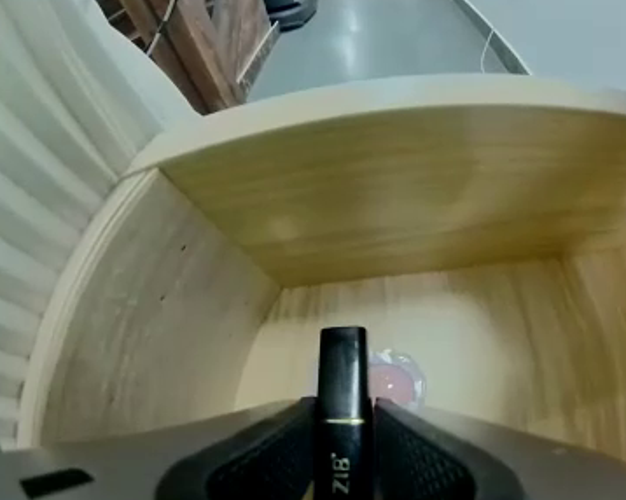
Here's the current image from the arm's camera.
- lens-to-slim black makeup tube @ (341, 429) distance: 9.6 centimeters
- lens-to-pale wooden open-topped box @ (158, 324) distance: 8.3 centimeters
- lens-to-spot at (380, 28) distance: 141.3 centimeters
